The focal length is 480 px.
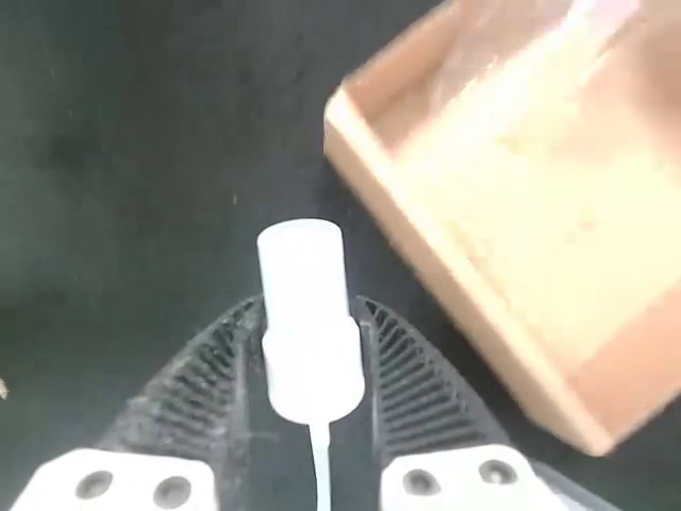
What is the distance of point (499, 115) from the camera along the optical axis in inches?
9.03

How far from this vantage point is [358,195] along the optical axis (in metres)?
0.220

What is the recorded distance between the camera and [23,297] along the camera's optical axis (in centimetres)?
21.7

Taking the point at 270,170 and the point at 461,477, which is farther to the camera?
the point at 270,170

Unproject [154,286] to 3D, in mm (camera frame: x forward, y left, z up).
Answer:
(219, 81, -16)

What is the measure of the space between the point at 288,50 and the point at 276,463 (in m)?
0.188

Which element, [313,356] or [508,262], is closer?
[313,356]

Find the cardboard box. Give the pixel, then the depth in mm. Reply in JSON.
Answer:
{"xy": [447, 276], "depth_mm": 175}

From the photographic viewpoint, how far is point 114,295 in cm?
21.8

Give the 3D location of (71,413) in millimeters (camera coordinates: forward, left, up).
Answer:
(214, 116, -72)

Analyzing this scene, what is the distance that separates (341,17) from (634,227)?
0.170 metres

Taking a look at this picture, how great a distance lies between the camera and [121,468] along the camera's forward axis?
7.8 centimetres

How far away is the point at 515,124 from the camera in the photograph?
9.04 inches

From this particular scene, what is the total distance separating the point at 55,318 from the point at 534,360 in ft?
0.653

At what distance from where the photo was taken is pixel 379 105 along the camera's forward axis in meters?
0.216

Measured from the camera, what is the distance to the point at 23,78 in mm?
224

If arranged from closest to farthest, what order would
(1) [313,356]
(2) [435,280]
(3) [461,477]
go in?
(3) [461,477] < (1) [313,356] < (2) [435,280]
